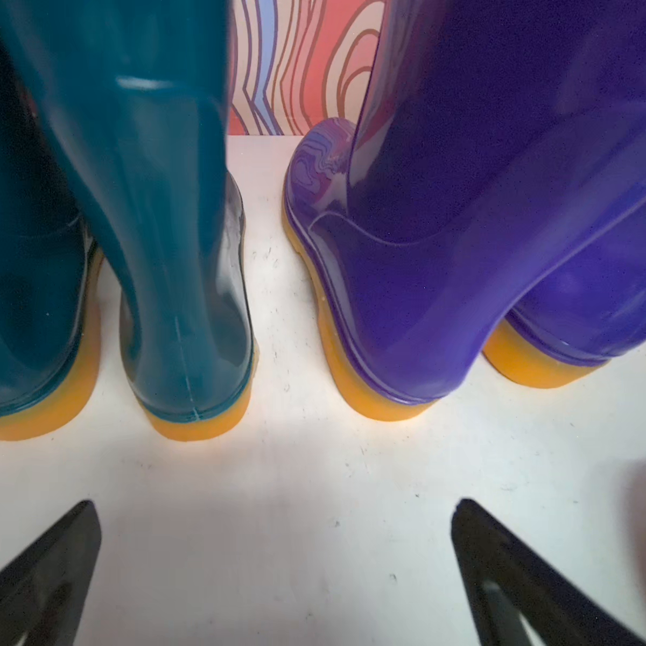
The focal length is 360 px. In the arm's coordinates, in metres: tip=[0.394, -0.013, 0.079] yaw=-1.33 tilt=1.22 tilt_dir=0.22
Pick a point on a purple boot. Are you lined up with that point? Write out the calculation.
Purple boot: pixel (533, 117)
Spot straight below the gripper: (264, 576)
Error right in the image ≈ 0.053 m
Error up in the image ≈ 0.058 m
Image right, in the arm's axes = (cos(yaw), sin(yaw)) = (cos(-1.33), sin(-1.33)) = (0.238, -0.971)
Image up, in the arm's axes = (-sin(yaw), cos(yaw)) = (0.971, 0.238)
Move = error right * image right + error up * image up = 0.053 * (0.238, -0.971) + 0.058 * (0.971, 0.238) = (0.069, -0.038) m
New position = tip + move = (0.394, -0.013) + (0.069, -0.038) = (0.463, -0.051) m
Length of the move = sqrt(0.069^2 + (-0.038)^2) = 0.079 m
Lined up (within 0.02 m)? 0.079 >= 0.02, so no
